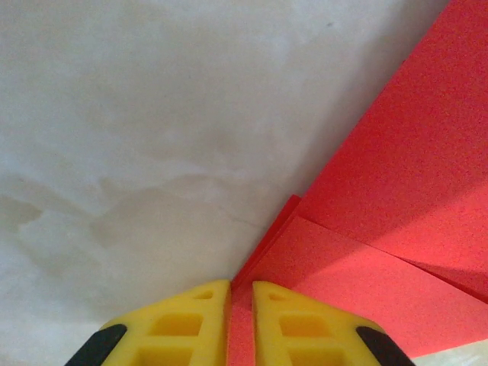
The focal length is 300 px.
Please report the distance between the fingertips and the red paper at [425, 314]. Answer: About 62 mm.
